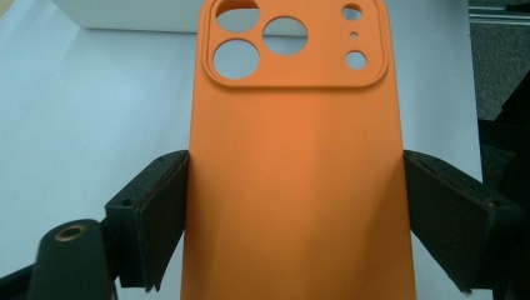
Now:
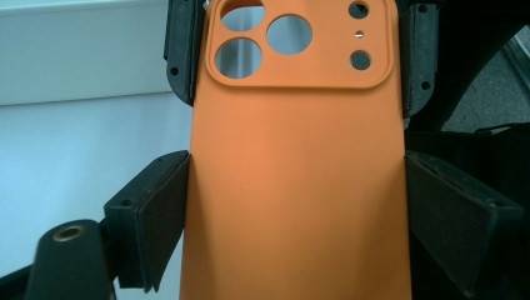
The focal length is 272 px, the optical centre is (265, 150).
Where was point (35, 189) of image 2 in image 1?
[145, 106]
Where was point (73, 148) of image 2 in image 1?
[178, 75]
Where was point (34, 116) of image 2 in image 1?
[146, 43]
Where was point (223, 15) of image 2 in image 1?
moved
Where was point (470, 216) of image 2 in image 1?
on the gripper
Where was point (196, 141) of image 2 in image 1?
moved
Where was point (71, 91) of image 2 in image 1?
[183, 23]
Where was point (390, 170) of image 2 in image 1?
moved
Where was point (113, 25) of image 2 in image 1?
out of view
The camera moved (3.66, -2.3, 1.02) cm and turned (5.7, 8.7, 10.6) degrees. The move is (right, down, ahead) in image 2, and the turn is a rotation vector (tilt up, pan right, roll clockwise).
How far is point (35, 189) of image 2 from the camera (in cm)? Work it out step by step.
Match in image 1: (145, 106)
Lens distortion: small
Without the rotation = (145, 106) rotated by (-5.7, -8.7, -10.6) degrees = (89, 159)
Parallax in x = 89 - 35 = 54 px
Pixels from centre = 89 - 265 = -176 px
Depth = (focal length * move right - pixels from centre * move ahead) / parallax = (272 * 3.66 - (-176) * 1.02) / 54 = (995.52 - (-179.52)) / 54 = 1175.04 / 54 = 21.8 cm
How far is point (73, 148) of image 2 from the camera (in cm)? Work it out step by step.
Match in image 1: (178, 75)
Lens distortion: small
Without the rotation = (178, 75) rotated by (-5.7, -8.7, -10.6) degrees = (122, 121)
Parallax in x = 122 - 73 = 49 px
Pixels from centre = 122 - 265 = -143 px
Depth = (focal length * move right - pixels from centre * move ahead) / parallax = (272 * 3.66 - (-143) * 1.02) / 49 = (995.52 - (-145.86)) / 49 = 1141.38 / 49 = 23.3 cm
